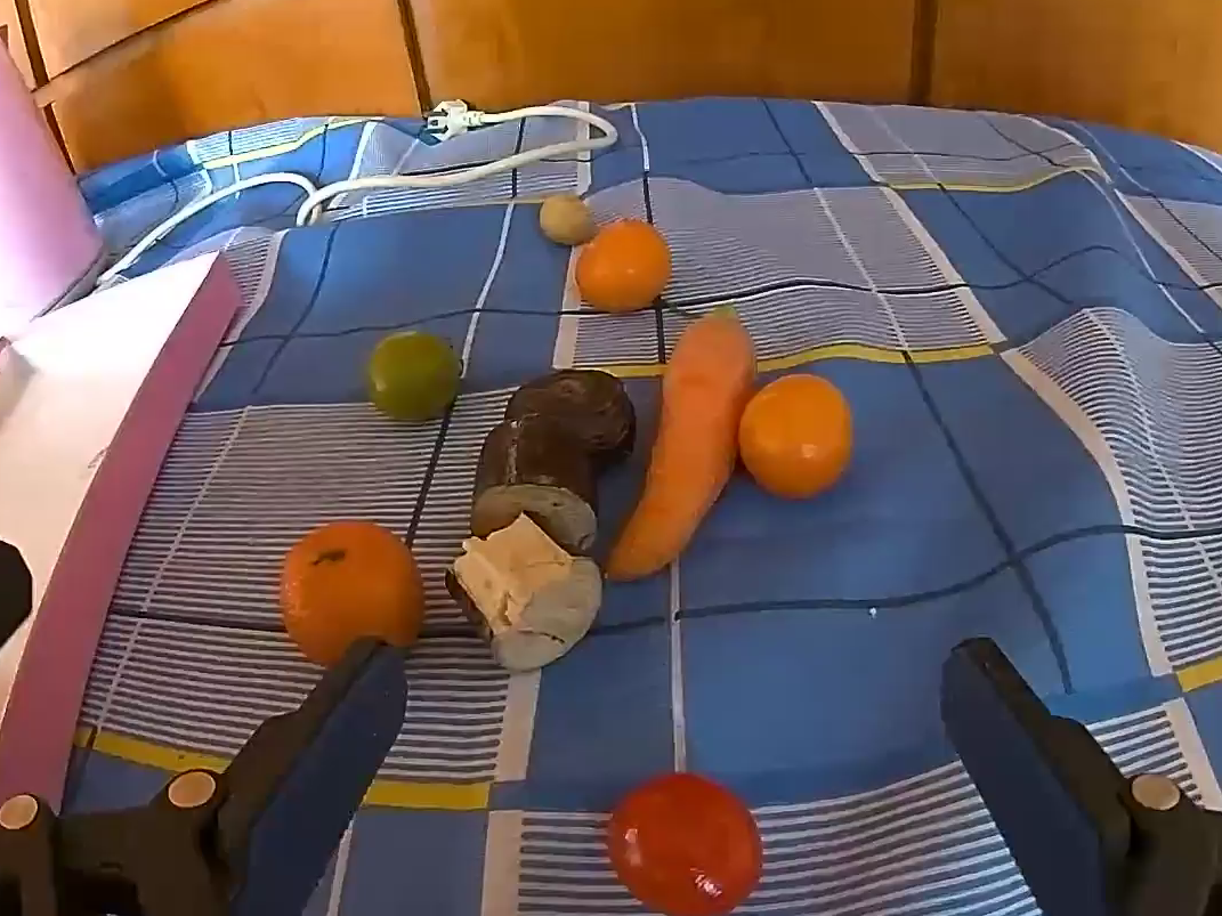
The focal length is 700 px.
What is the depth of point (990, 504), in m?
0.192
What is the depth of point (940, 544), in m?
0.185
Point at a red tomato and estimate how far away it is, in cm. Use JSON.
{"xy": [682, 840], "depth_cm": 11.4}
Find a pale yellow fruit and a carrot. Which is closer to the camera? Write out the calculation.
Pale yellow fruit: pixel (568, 221), depth ≈ 32.9 cm
Carrot: pixel (707, 377), depth ≈ 21.6 cm
Comparison: 21.6 < 32.9
Closer to the camera: carrot
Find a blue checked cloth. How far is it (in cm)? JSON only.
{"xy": [1164, 448], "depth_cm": 20.5}
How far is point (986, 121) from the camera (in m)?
0.453
